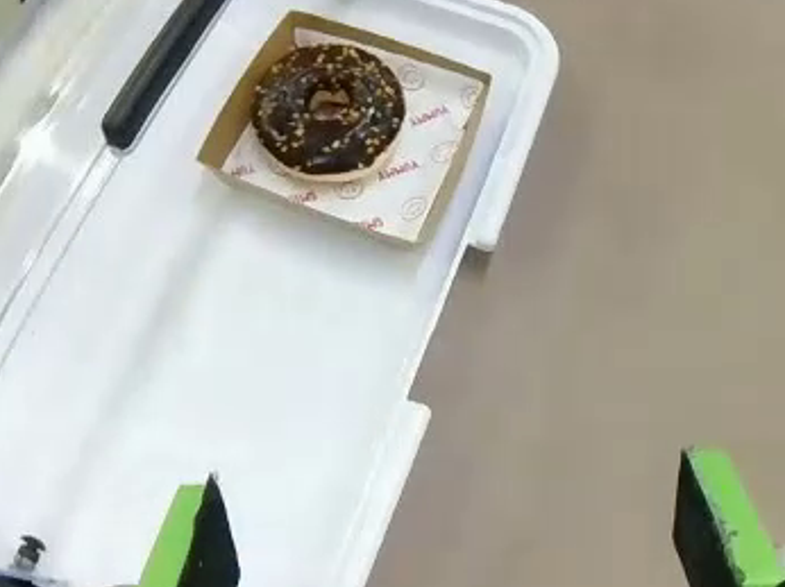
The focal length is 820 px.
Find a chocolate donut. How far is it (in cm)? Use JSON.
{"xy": [327, 114], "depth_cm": 49.0}
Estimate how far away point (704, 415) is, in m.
0.458
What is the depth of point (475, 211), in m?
0.473
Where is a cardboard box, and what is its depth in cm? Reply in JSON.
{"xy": [398, 205], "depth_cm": 49.2}
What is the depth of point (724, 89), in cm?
56.4
